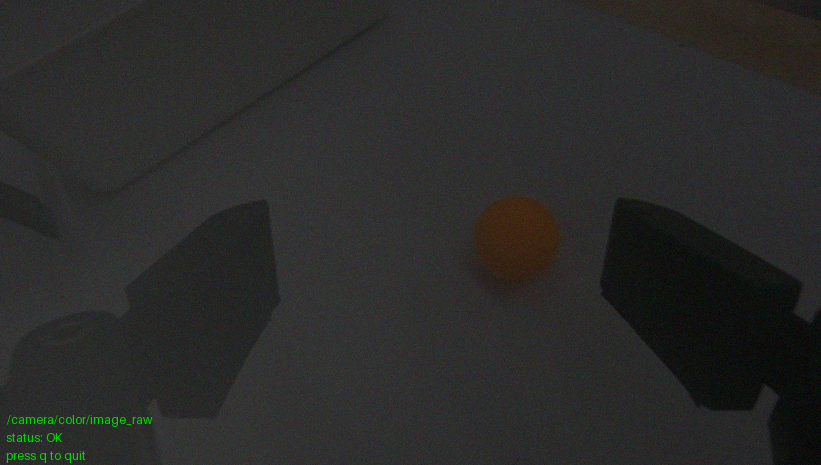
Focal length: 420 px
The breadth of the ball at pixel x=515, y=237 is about 4.0 cm.
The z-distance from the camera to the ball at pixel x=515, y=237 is 19.1 cm.
